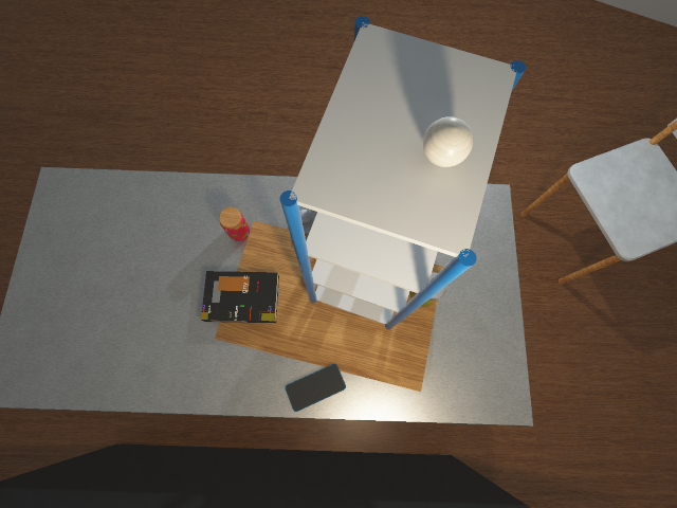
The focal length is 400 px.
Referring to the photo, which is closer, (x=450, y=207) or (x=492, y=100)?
(x=450, y=207)

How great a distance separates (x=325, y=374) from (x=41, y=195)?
0.989 m

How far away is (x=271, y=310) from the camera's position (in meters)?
1.074

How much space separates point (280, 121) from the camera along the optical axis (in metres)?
2.224

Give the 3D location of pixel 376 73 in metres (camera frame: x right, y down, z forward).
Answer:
(0.050, -0.239, 0.534)

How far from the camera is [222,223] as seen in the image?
105.7 centimetres

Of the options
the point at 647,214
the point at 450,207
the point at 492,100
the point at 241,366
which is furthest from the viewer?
the point at 647,214

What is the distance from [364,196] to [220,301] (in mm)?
717

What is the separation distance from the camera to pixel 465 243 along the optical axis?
0.467 m

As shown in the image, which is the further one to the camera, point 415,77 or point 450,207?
point 415,77

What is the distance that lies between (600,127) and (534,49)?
1.996ft

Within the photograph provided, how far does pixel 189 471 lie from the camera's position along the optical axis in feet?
4.298

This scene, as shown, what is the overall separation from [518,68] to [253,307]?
81.2 centimetres

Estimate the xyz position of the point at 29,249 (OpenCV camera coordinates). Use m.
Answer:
(-0.883, -0.014, 1.150)

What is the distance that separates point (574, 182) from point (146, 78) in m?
2.266

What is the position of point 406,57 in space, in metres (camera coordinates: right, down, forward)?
(0.092, -0.264, 0.543)

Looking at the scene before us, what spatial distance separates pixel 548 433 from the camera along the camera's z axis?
1.784 m

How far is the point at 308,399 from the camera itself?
3.400ft

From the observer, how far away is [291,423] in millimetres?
1779

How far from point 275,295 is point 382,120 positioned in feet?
2.220

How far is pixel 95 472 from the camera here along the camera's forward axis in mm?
1255

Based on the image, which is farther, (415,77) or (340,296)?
(340,296)

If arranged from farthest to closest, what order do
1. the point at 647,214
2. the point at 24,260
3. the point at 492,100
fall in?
the point at 647,214 > the point at 24,260 > the point at 492,100
